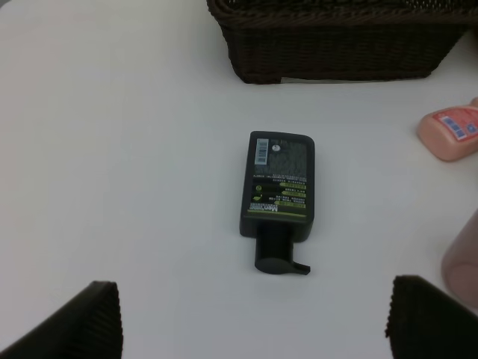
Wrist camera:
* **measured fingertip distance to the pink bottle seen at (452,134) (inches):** 15.2
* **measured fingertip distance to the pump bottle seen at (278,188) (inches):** 11.1
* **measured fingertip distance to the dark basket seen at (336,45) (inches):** 15.8
